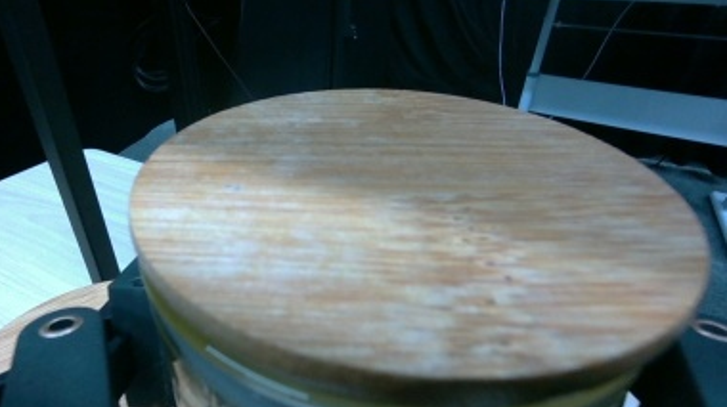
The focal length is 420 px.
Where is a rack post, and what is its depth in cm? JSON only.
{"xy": [48, 125], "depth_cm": 15.0}
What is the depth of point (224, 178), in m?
0.077
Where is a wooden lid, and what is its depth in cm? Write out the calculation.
Pixel: (412, 239)
Edges: (136, 242), (704, 242)
Apparent span = 704 - 136 = 568 px
True span ~ 8.8 cm
Distance from the camera = focal length * true span / apparent span = 420 * 8.8 / 568 = 6.5 cm
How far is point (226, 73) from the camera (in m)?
1.526
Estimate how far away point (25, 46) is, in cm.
13.6
